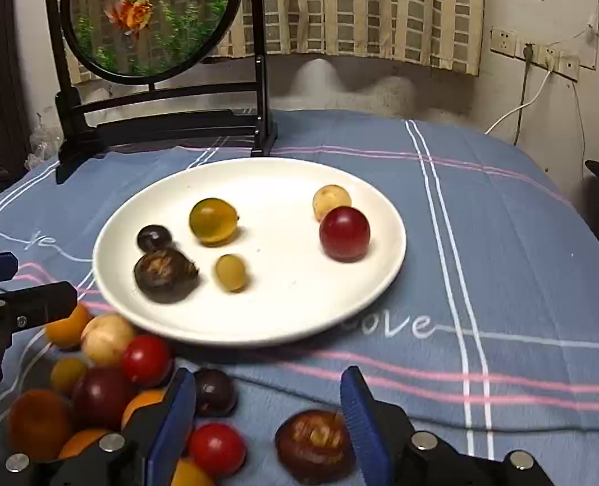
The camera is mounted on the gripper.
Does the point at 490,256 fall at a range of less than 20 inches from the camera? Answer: yes
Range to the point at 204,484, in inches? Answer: 4.6
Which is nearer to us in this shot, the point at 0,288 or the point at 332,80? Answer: point at 0,288
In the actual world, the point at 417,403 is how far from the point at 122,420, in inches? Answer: 6.5
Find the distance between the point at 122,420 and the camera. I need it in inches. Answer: 5.8
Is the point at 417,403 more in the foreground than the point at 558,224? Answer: yes
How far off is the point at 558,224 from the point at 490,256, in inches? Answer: 5.9
